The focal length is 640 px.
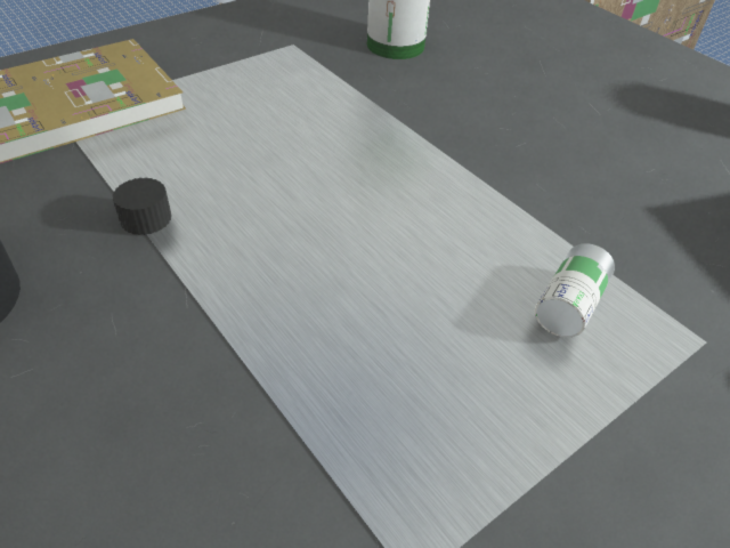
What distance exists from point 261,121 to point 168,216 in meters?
0.151

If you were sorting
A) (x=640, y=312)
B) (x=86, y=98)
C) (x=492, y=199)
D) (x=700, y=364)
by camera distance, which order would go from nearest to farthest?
(x=700, y=364)
(x=640, y=312)
(x=492, y=199)
(x=86, y=98)

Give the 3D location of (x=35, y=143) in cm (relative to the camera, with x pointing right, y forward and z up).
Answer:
(-27.3, 52.7, 10.8)

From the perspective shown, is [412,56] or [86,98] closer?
[86,98]

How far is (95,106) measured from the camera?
55.2 cm

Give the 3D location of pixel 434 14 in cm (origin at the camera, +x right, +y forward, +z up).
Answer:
(8.2, 75.8, 30.9)

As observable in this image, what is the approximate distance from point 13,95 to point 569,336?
19.94 inches

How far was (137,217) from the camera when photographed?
455 millimetres

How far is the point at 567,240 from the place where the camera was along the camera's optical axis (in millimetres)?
484

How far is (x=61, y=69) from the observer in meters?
0.595

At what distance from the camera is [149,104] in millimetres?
566

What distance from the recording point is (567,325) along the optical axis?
0.405 meters

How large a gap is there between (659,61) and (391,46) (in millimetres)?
298

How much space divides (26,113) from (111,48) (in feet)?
0.417

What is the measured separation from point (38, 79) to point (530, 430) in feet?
1.713

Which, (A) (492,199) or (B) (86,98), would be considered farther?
(B) (86,98)

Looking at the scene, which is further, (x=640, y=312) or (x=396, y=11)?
(x=396, y=11)

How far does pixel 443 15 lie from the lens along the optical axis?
75.7 centimetres

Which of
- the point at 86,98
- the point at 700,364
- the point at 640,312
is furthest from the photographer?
the point at 86,98

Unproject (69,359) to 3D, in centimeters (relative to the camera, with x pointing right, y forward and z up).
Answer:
(-18.1, 38.9, -5.2)

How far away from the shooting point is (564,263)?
429 millimetres

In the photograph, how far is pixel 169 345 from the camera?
39.9 centimetres

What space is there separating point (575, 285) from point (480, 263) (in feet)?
0.256
